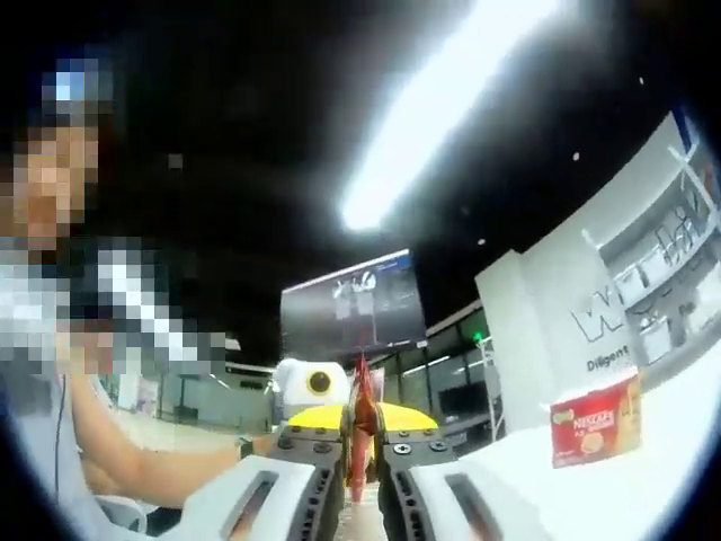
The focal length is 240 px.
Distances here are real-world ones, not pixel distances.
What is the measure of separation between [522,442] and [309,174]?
2.26 metres

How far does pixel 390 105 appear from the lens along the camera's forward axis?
1308 mm

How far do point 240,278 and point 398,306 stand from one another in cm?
285.0

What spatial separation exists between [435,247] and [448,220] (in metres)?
0.42

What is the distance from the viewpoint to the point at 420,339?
0.69 m

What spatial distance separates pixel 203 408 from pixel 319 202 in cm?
439.9

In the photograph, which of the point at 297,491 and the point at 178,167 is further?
the point at 178,167

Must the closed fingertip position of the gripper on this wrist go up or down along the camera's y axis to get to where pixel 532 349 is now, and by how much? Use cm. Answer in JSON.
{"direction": "down", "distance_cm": 57.2}

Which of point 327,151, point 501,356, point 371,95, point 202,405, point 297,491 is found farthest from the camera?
point 202,405

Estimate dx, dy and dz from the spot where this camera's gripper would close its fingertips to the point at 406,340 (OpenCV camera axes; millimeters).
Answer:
(122, 97, 585)

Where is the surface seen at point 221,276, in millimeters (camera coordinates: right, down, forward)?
(-1971, -207, 2910)

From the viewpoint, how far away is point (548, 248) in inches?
85.73

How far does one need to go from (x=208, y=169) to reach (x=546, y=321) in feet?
12.55

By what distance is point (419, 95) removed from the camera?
41.95 inches

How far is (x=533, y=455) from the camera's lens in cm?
43.9

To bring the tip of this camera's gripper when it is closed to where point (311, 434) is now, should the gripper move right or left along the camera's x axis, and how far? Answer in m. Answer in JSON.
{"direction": "left", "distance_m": 0.029}

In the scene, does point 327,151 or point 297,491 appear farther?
point 327,151

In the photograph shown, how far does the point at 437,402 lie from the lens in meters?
3.82

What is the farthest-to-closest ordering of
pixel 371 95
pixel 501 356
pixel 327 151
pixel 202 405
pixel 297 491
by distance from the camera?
pixel 202 405
pixel 501 356
pixel 327 151
pixel 371 95
pixel 297 491

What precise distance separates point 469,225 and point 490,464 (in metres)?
2.34

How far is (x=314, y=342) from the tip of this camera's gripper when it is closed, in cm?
77.6

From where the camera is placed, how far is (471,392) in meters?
3.16

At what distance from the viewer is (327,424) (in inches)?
3.18

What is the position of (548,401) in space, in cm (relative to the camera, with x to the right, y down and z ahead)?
(189.8, 112.9, 168.5)

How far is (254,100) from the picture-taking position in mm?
1204

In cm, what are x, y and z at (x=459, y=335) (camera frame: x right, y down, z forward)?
(166.1, 75.5, 382.0)

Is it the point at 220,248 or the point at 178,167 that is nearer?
the point at 178,167
